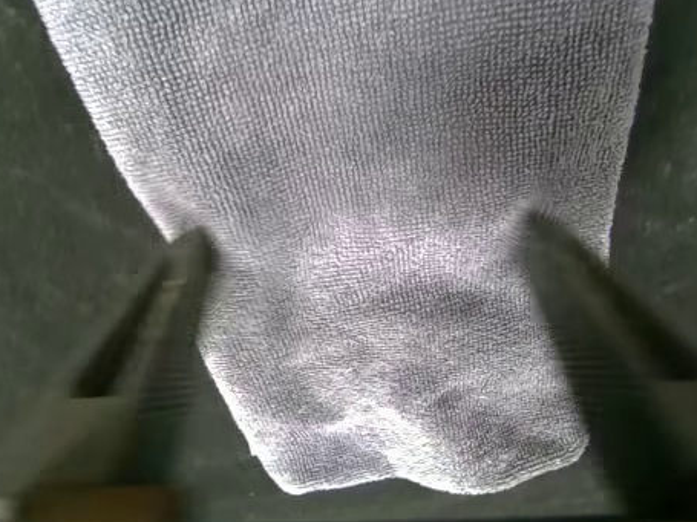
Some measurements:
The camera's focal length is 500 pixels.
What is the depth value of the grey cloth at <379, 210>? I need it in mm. Roughly 113 millimeters.
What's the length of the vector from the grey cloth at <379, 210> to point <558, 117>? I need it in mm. My estimate is 42 millimeters.
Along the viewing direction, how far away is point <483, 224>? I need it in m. 0.116 meters or so.
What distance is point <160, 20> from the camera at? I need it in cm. Depth: 8.8 centimeters.
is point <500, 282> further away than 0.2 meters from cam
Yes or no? No.
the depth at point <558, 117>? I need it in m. It's 0.102 meters away.
